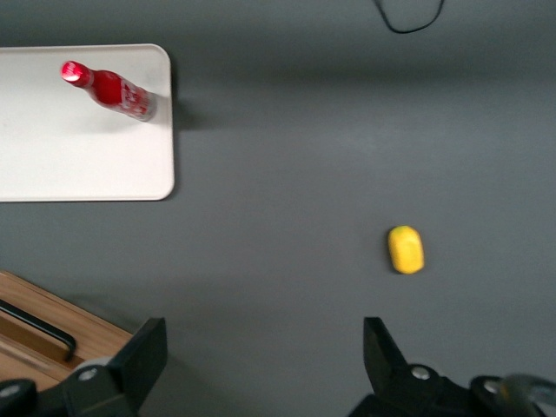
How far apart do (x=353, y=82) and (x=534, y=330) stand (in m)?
0.541

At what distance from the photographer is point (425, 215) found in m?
0.580

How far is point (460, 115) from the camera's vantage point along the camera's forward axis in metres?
0.566

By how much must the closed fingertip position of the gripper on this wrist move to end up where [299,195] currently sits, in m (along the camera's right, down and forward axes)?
(0.040, -0.076, 0.431)

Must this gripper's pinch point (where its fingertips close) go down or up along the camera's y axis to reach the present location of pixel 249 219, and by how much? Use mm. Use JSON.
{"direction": "up", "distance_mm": 35}

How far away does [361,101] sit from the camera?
22.43 inches

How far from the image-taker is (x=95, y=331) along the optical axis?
574mm

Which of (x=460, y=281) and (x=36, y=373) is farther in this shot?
(x=460, y=281)

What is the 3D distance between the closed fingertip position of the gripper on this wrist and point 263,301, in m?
0.461

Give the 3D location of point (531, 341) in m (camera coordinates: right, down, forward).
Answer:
(0.443, 0.237, 0.590)

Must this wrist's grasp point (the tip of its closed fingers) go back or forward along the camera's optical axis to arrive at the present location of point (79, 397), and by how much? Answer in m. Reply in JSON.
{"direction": "back", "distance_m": 0.065}

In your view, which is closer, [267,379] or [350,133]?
[350,133]

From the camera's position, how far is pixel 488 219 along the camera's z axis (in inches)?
22.70

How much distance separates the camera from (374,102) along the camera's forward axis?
1.867 feet

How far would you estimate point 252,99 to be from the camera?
57.6cm

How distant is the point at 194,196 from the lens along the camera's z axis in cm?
59.3

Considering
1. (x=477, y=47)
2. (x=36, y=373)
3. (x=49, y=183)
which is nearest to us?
(x=36, y=373)

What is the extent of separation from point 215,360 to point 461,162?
563mm

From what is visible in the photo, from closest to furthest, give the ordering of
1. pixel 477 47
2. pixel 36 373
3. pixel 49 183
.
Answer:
pixel 36 373 → pixel 477 47 → pixel 49 183

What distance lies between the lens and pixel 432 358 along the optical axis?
0.599 meters

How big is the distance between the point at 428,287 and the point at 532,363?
0.765 feet

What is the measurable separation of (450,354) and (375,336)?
0.591m

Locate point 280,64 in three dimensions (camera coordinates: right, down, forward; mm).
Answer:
(-3, -246, 570)

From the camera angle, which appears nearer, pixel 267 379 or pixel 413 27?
pixel 413 27

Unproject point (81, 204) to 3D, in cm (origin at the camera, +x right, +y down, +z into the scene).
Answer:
(-36.4, -0.8, 60.2)

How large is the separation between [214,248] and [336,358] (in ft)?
0.976

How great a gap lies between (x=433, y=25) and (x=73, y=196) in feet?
2.281
